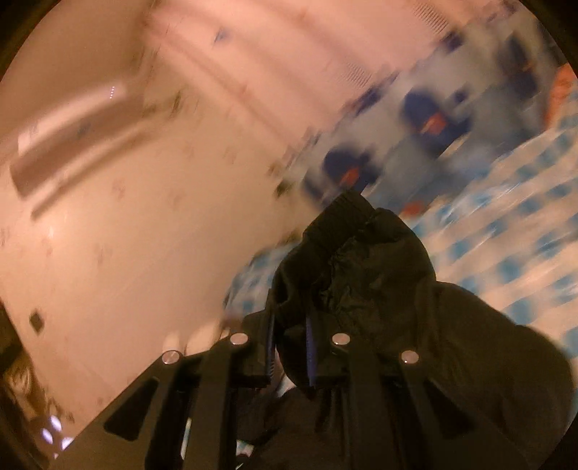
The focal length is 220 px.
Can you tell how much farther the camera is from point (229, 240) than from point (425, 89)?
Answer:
about 76.5 cm
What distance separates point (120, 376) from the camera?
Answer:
about 62.5 cm
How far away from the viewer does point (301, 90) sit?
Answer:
about 71.1 cm
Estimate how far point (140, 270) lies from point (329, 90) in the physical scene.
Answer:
about 110.4 cm
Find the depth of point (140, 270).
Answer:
about 86.9 cm
